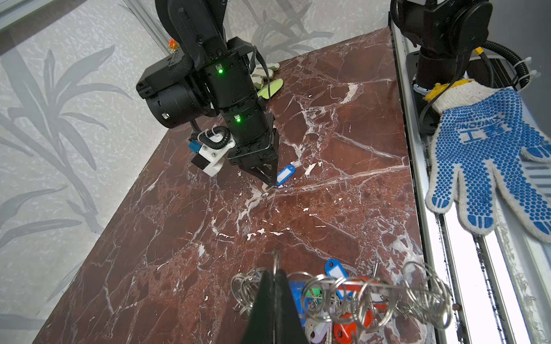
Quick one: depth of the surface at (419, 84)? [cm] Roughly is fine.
Estimated at 32 centimeters.
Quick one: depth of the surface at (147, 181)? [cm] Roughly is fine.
Estimated at 57 centimeters.
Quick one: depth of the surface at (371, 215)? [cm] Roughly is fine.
Estimated at 27 centimeters.
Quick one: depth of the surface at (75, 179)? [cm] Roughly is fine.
Estimated at 51 centimeters.
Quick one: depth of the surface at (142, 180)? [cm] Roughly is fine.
Estimated at 58 centimeters.
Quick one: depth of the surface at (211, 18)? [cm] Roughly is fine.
Estimated at 18 centimeters.
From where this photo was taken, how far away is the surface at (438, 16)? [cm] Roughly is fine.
Maybe 23 centimeters.
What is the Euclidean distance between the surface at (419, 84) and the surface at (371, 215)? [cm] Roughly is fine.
I get 23 centimeters.
